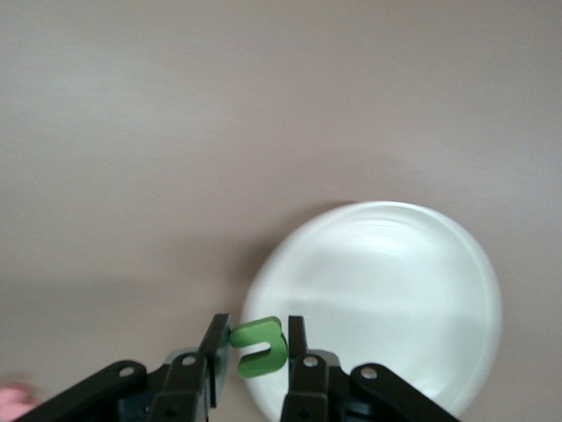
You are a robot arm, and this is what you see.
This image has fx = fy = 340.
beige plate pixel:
(394, 282)
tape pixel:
tape not found
